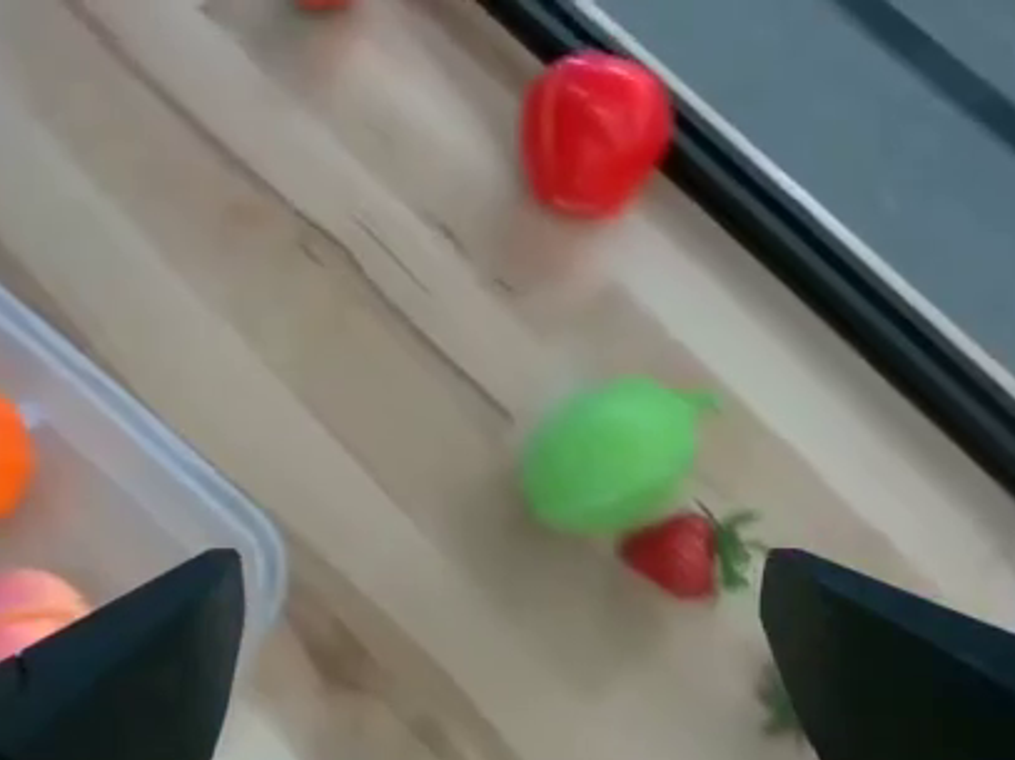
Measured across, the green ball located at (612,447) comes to 0.054 metres.
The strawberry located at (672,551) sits 0.289 metres from the camera.
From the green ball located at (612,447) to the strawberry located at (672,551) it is 0.044 metres.
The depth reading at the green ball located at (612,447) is 0.281 metres.
